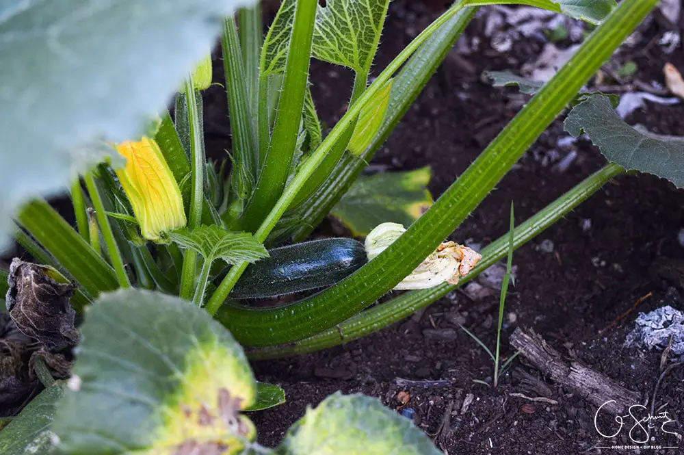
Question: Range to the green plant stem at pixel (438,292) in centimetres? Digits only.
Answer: 103.2

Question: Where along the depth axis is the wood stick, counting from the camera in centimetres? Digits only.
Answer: 102.5

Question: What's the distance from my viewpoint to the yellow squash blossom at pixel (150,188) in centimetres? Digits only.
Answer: 88.2

